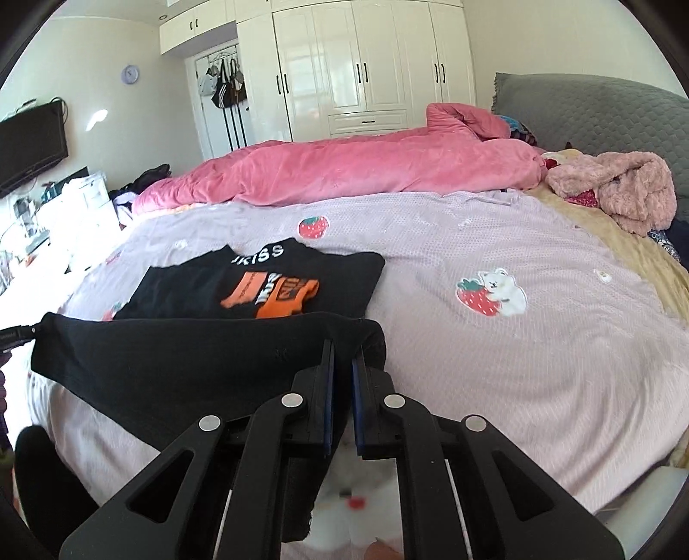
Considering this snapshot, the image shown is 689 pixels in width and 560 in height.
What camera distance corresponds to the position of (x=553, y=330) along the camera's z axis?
21.6 cm

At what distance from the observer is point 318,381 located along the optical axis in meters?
0.086

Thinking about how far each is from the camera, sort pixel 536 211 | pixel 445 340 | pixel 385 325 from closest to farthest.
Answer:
1. pixel 445 340
2. pixel 385 325
3. pixel 536 211

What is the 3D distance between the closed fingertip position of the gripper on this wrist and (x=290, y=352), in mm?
34

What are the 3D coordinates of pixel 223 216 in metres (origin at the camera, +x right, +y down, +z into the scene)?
(-0.297, -0.167, 0.602)

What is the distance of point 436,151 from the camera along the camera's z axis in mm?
537

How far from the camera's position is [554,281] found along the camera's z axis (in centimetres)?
27.1

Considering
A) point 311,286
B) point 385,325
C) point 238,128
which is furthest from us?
point 238,128

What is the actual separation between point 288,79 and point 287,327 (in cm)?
281.9

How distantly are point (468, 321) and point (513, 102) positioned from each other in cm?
192.2

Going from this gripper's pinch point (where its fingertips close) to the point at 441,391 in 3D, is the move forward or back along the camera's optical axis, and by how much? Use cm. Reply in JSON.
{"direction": "forward", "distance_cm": 5.2}

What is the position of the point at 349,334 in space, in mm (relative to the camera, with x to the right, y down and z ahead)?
(4, 27, 140)

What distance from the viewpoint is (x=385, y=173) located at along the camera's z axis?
526 millimetres

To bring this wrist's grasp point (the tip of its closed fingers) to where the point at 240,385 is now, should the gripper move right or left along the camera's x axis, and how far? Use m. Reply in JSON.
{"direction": "left", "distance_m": 0.063}

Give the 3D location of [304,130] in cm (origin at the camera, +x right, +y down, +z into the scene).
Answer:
(-38.9, -156.7, 236.6)

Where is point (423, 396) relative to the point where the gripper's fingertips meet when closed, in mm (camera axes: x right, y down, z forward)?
(61, 50, 52)

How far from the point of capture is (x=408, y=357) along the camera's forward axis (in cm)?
22.0

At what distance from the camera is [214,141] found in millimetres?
2881

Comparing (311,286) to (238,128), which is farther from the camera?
(238,128)

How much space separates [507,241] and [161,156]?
314.8 cm

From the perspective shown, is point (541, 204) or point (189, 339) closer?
point (189, 339)

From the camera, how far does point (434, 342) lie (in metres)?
0.237

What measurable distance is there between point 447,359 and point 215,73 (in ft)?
12.445

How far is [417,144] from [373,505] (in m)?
0.681

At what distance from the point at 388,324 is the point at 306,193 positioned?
0.407 m

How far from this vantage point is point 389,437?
63 millimetres

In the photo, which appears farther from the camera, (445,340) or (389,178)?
(389,178)
